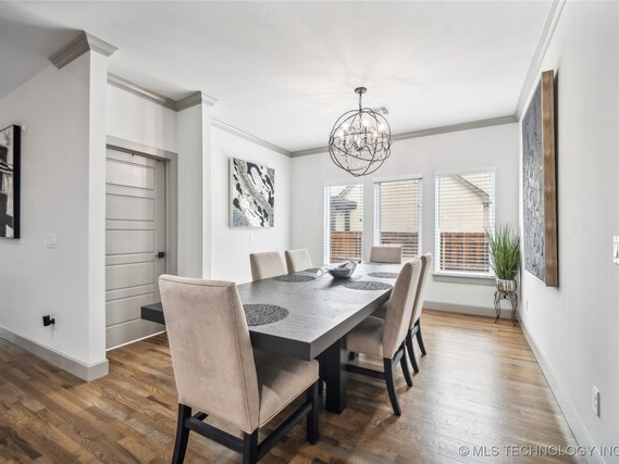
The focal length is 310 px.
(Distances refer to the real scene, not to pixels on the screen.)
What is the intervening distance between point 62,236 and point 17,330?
134cm

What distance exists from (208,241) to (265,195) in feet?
5.72

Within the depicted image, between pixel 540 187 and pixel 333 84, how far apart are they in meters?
2.04

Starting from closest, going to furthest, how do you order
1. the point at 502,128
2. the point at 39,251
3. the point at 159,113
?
the point at 39,251 → the point at 159,113 → the point at 502,128

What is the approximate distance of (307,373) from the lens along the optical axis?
1533 mm

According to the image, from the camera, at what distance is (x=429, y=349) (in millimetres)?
2975

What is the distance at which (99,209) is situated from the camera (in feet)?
7.99

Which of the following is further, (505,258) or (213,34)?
(505,258)

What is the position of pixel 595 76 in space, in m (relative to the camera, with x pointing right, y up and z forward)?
(1.32, 0.72, 1.43)

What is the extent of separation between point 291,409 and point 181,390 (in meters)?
0.87

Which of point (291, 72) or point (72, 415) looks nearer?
point (72, 415)

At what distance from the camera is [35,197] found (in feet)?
9.28

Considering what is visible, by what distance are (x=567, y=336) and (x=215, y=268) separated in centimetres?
353

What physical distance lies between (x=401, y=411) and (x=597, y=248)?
4.57 feet

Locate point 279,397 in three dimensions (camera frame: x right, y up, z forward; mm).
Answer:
(-133, -718, 1348)

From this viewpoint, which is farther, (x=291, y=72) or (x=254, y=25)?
(x=291, y=72)

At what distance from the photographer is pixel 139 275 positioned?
3.24 metres

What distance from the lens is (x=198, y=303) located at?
1.20 meters

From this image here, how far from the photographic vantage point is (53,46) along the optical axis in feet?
8.07

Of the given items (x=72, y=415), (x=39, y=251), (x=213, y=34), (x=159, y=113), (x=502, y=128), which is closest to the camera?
(x=72, y=415)

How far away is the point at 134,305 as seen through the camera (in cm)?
320

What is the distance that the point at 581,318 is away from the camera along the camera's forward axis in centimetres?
166

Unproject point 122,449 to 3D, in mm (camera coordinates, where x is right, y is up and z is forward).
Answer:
(-980, -1140, 1625)
